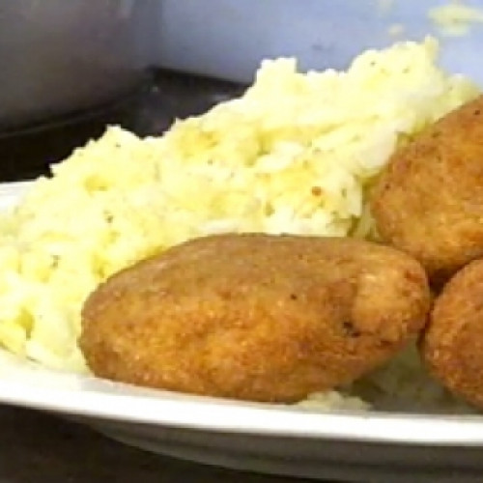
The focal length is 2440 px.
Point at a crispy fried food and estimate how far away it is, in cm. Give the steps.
Pixel: (254, 315)
Edge pixels: (83, 332), (428, 300)
Size in pixels = √((428 - 83)² + (332 - 300)²) = 346 px
Actual size ≈ 8.7 cm
Distance = focal length × actual size / size in pixels = 2440 × 8.7 / 346 = 61.4 cm
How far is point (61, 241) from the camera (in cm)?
67.2
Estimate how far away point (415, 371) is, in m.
0.645
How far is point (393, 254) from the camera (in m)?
0.622
